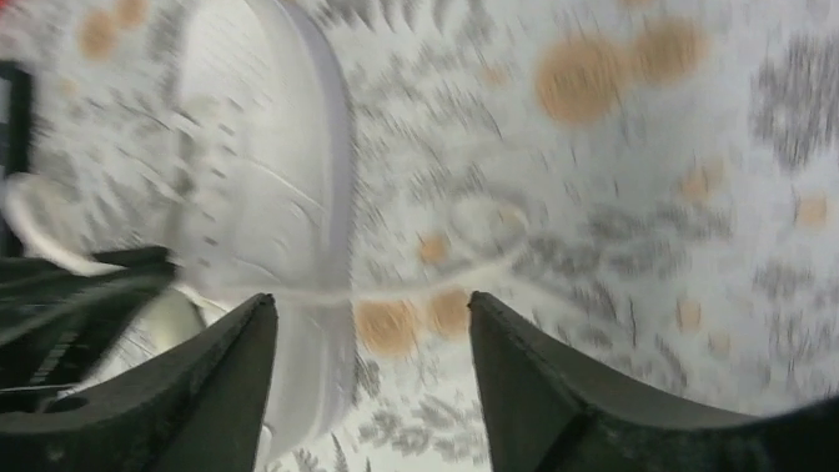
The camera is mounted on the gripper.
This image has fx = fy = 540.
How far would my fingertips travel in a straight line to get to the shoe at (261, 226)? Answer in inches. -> 5.5 inches.
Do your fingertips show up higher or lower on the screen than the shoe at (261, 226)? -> Lower.
